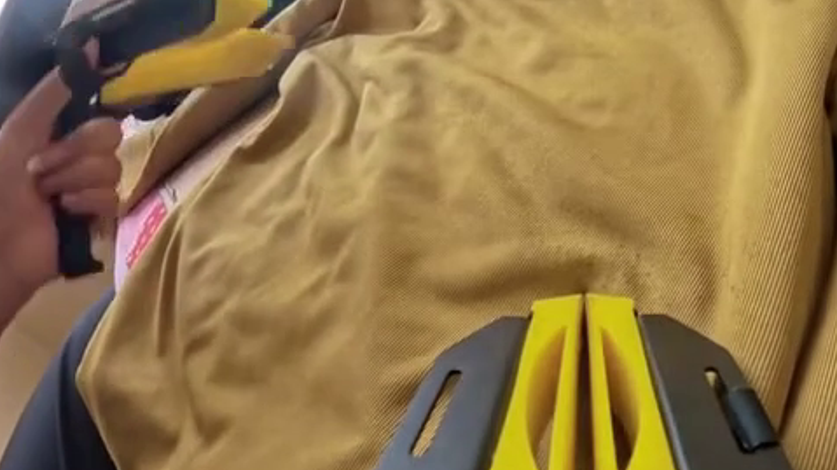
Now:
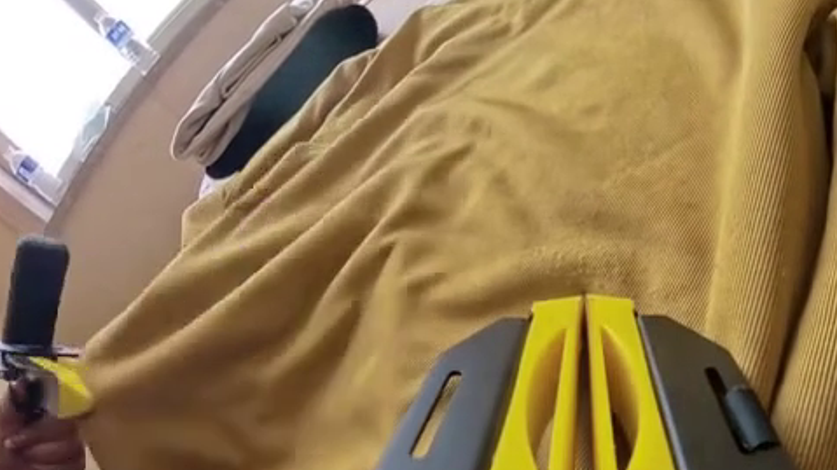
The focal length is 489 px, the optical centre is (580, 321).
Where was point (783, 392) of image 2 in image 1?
[795, 418]
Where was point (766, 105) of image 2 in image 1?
[789, 139]
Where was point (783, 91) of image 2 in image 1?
[805, 128]
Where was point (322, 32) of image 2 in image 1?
out of view
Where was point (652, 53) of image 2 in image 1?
[657, 60]
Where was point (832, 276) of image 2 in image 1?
out of view
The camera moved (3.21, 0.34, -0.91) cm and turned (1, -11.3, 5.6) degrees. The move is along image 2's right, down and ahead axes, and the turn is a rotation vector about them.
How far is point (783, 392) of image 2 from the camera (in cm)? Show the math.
In image 1: (795, 418)
Lens distortion: too large to triangulate
Estimated depth: about 11.7 cm
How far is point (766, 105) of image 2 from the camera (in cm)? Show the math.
In image 1: (789, 139)
Lens distortion: too large to triangulate
Estimated depth: about 14.6 cm
